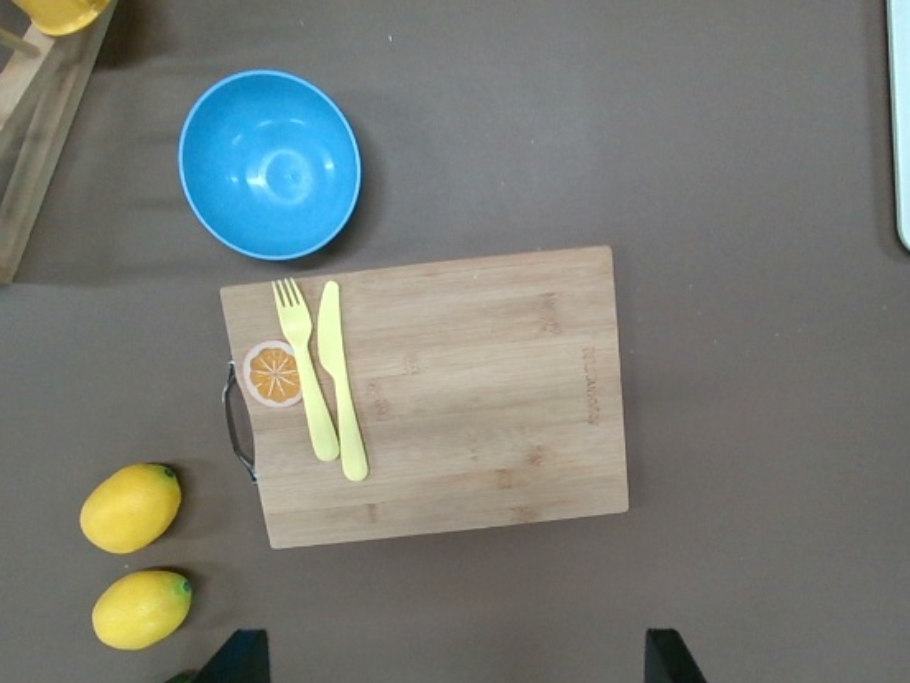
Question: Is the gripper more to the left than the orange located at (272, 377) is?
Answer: Nope

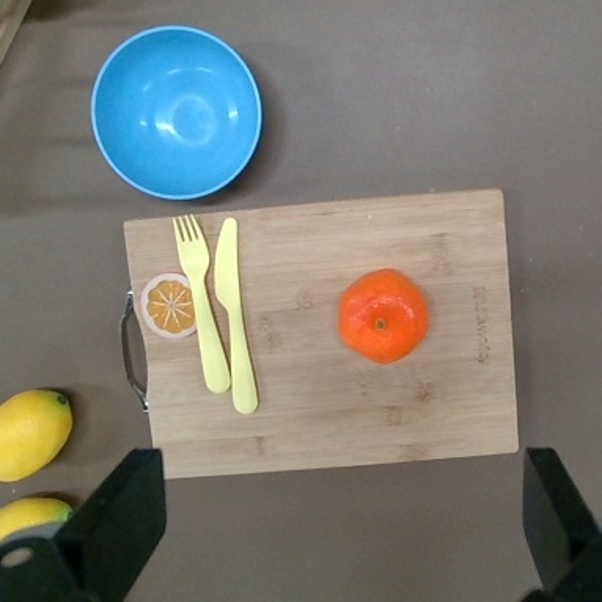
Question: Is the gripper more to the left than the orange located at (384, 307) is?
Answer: Yep

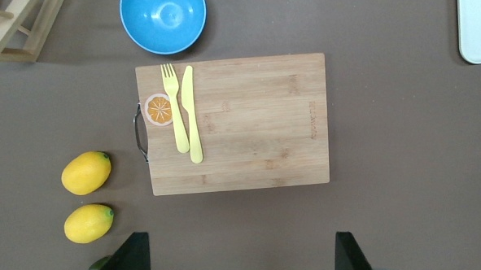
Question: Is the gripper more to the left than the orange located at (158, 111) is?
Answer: Nope

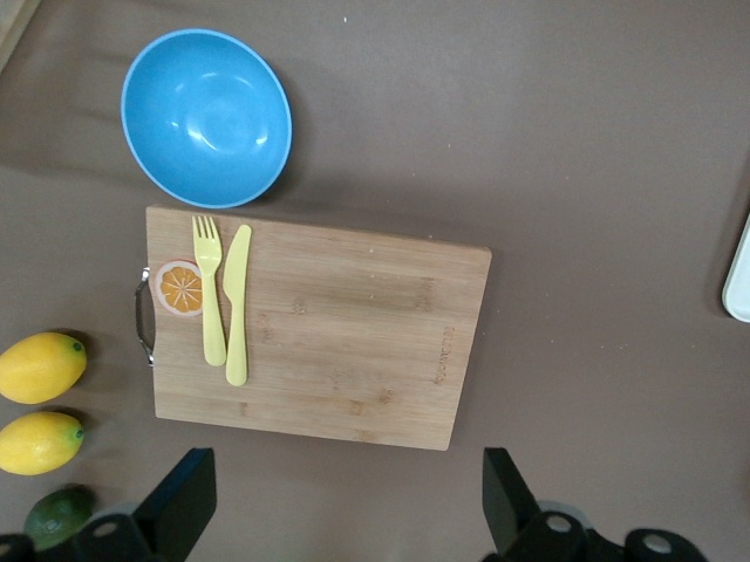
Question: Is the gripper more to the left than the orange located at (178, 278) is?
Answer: Nope

